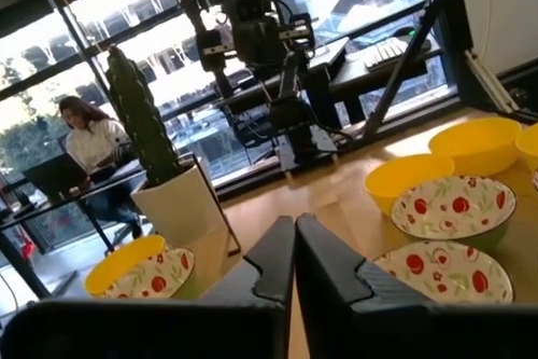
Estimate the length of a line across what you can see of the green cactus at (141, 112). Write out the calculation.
Physical span ~ 6.1 cm
Edges: (121, 122), (155, 107)
Span in the image = sqrt((155 - 121)**2 + (122 - 107)**2) = 37 px
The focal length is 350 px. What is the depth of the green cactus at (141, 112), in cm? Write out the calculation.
Depth = focal length * physical span / span in the image = 350 * 6.1 / 37 = 57.7 cm
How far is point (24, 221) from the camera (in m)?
1.996
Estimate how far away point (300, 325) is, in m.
0.370
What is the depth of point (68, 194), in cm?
209.0
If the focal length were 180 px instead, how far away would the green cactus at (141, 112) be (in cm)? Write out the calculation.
Depth = focal length * physical span / span in the image = 180 * 6.1 / 37 = 29.7 cm
